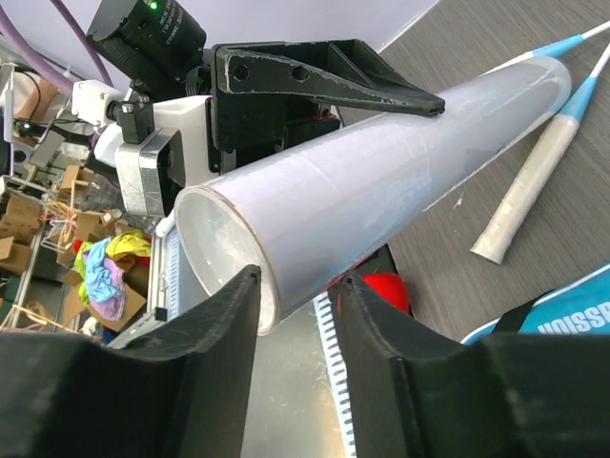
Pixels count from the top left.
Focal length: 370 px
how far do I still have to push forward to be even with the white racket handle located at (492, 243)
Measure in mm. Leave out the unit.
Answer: 140
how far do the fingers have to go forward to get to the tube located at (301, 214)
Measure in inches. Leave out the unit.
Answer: 0.6
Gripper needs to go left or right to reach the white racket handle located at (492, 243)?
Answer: right
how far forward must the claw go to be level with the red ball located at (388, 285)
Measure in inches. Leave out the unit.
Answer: 4.8
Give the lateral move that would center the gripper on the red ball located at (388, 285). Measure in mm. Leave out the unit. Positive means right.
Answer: 88
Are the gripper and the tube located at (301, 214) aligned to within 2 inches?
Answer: Yes
